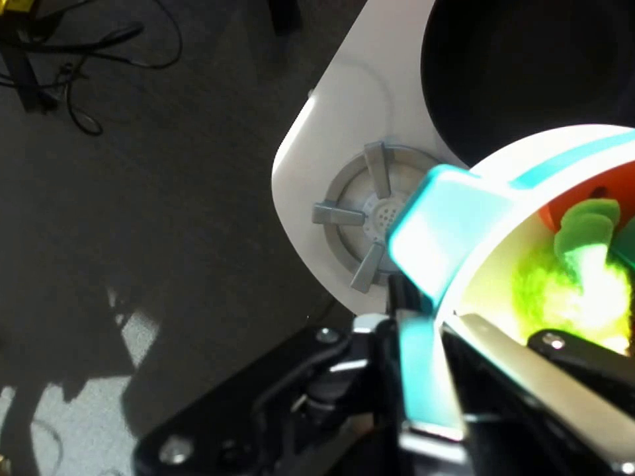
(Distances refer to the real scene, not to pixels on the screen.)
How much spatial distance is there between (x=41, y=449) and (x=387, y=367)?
7.938 ft

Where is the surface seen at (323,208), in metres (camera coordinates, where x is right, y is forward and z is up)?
(0.005, 0.435, 0.026)

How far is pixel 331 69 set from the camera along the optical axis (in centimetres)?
42.5

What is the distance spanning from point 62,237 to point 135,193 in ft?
1.137

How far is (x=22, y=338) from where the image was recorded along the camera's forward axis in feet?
6.047

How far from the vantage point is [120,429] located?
1888 millimetres

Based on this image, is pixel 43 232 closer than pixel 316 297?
No

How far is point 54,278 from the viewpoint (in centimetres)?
169.8

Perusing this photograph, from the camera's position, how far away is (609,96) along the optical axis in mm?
348

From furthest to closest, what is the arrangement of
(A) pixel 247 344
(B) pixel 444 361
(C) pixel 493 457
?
(A) pixel 247 344 > (B) pixel 444 361 > (C) pixel 493 457

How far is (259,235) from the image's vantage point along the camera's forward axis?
4.682 ft

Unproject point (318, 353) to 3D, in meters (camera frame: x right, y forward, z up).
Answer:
(0.000, 0.109, -0.026)

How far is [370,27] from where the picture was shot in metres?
0.406

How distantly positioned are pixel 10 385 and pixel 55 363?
27.9 centimetres

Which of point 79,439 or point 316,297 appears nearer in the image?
point 316,297

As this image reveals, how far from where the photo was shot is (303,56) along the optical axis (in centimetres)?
121.0

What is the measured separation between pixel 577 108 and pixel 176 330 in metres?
1.505

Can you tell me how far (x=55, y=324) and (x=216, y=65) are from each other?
1.147m

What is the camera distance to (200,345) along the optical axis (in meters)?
1.640

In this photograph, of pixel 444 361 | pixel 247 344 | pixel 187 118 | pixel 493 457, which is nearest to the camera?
pixel 493 457

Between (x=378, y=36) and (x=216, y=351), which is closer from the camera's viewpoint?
(x=378, y=36)

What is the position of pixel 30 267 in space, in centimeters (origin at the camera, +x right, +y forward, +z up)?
(-100.2, 170.8, -10.3)

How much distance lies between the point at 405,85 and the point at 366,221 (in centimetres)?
12.2
